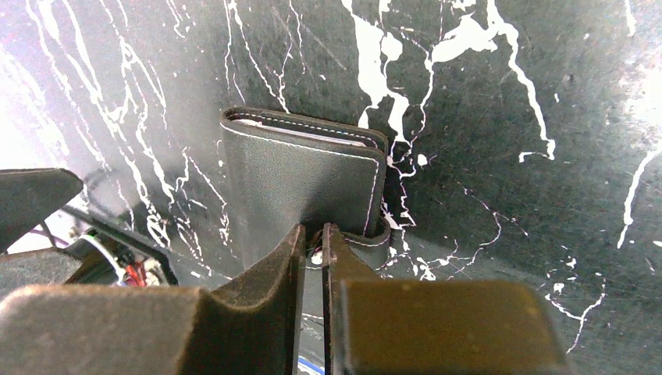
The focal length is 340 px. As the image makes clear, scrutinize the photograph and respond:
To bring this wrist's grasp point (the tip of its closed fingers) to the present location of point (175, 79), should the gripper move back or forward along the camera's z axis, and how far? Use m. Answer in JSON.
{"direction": "forward", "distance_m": 0.031}

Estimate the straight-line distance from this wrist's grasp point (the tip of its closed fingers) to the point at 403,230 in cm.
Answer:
4.1

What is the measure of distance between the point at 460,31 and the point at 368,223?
0.258ft

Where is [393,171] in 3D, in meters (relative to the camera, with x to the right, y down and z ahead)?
(0.026, -0.008, 0.142)

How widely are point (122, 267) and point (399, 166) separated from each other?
0.35 meters

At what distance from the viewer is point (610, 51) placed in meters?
0.09

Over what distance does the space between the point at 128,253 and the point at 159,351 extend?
38.6cm

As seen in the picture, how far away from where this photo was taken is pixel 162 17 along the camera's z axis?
161 millimetres

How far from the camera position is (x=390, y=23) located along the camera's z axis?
11.2 cm

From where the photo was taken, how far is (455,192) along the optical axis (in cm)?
13.3

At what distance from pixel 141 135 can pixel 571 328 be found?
0.26 metres

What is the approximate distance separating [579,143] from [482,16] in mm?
49

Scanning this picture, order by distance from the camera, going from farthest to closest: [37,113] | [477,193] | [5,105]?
[5,105] → [37,113] → [477,193]

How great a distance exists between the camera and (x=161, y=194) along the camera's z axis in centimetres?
25.6

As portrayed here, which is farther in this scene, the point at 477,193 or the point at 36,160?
the point at 36,160

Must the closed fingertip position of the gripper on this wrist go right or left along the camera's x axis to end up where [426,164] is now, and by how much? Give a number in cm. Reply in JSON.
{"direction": "right", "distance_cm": 4.5}

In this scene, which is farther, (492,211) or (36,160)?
(36,160)

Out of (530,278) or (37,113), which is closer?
(530,278)

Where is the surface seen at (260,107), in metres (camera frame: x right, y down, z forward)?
(-0.034, -0.040, 0.160)

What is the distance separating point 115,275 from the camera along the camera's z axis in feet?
1.17

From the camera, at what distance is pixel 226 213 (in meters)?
0.22

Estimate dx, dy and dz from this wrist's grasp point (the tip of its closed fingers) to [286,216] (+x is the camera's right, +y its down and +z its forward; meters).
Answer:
(-0.013, -0.006, 0.009)

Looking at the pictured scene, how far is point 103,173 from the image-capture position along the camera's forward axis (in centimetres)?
28.9

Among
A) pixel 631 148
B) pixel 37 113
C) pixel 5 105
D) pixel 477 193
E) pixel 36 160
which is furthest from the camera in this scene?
pixel 36 160

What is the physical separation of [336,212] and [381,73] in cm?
6.0

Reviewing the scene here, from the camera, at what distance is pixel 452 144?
12.3cm

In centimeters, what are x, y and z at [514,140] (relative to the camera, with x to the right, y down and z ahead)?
(6.1, -1.7, 11.2)
